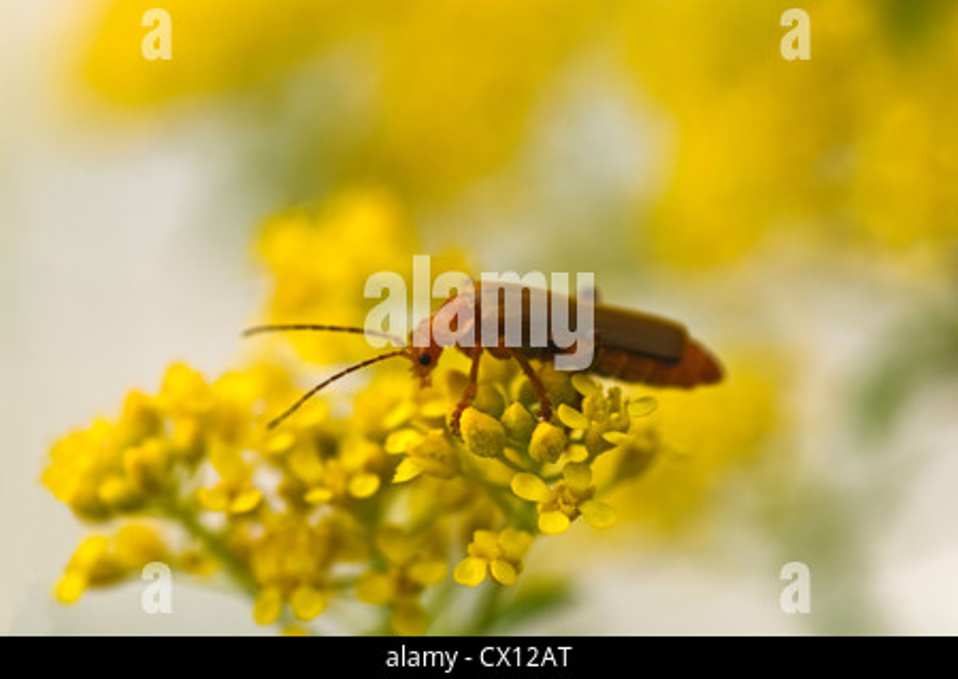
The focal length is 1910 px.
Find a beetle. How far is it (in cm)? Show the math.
Location: (607, 343)
Endpoints: (245, 335), (714, 356)
Apparent span = √((714 − 245)² + (356 − 335)²) = 469 px
Actual span ≈ 1.4 cm
Depth = focal length × actual span / apparent span = 1910 × 1.4 / 469 = 5.7 cm
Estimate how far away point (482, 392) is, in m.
0.058
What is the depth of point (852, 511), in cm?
7.7
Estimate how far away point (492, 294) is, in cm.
5.8
